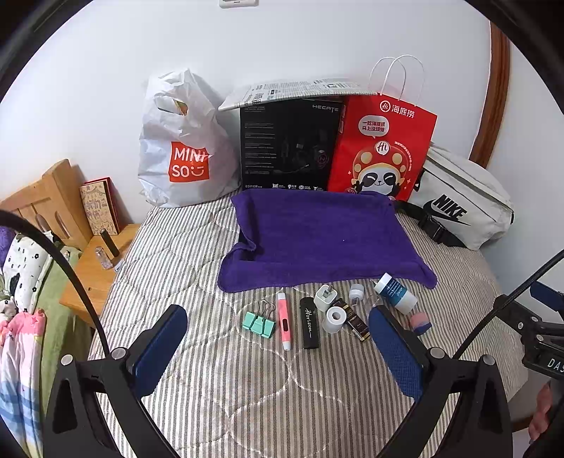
ok so point (214, 282) and point (135, 106), which one is further away from the camera in this shot
Answer in a sentence. It's point (135, 106).
So how far is the purple towel at (317, 240) from point (449, 215)? In metres, please. Answer in a sentence. I get 0.372 m.
Who is nearer to the camera, the purple towel at (317, 240) or point (176, 297)? Answer in a sentence. That would be point (176, 297).
What depth would a depth sensor at the camera report for point (405, 119)? In metres, please. Tell me briefly. 0.358 m from the camera.
Compute the depth of point (449, 215) in camera coordinates. In metres, please. Tell me briefly. Approximately 0.426 m.
Point (135, 106) and point (126, 265): distance? In metres, please. Tell me briefly. About 0.441 m apart.
